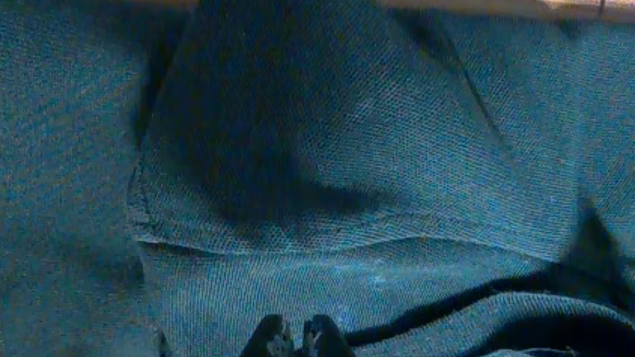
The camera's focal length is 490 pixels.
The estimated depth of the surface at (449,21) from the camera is 14.0 centimeters.
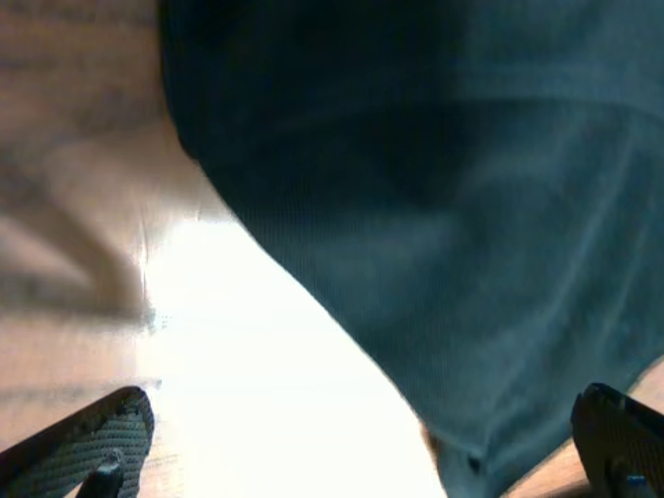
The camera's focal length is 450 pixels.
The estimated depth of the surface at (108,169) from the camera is 10.0 centimeters.
